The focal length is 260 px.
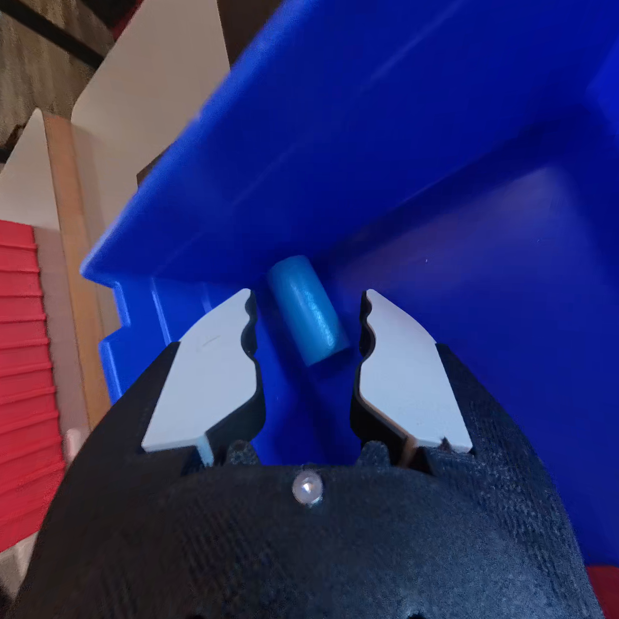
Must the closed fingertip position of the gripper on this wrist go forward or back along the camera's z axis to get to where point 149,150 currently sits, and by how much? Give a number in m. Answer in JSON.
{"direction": "forward", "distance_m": 0.113}

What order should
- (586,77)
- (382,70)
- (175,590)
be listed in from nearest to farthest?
(175,590) < (382,70) < (586,77)

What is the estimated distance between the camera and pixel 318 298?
0.14m

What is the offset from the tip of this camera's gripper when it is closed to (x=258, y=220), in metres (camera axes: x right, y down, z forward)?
(-0.023, -0.032, -0.027)

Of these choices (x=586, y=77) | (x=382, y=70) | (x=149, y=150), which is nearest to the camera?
(x=382, y=70)

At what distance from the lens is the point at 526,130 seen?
0.11m

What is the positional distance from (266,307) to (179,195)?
103 millimetres

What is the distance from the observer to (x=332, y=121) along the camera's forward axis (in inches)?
3.18

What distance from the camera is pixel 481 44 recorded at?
2.80 inches

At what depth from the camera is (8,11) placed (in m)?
1.21

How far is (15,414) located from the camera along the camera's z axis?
306 mm

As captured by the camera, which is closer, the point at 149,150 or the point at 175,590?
the point at 175,590

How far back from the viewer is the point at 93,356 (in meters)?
0.31

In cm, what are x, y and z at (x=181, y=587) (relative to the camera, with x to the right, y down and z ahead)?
(-1.9, 4.1, 3.8)

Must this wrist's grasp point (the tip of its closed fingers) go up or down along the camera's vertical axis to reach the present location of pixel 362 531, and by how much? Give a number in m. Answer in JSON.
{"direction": "down", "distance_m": 0.047}

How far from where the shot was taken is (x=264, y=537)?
43mm

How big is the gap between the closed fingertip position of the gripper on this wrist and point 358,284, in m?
0.03

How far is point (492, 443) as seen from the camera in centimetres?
6.1

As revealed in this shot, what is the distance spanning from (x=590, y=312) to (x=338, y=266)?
0.12 meters

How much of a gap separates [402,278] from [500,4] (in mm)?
98

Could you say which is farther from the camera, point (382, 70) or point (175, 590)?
point (382, 70)

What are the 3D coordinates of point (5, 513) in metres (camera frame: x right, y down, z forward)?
(-0.336, 0.225, 0.287)

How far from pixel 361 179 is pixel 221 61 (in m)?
0.19

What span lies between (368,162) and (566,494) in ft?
0.54

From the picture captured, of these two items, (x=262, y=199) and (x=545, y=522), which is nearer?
(x=545, y=522)

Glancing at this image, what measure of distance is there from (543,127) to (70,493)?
0.19 m

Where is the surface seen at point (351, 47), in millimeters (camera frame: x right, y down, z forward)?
(10, -64, 63)
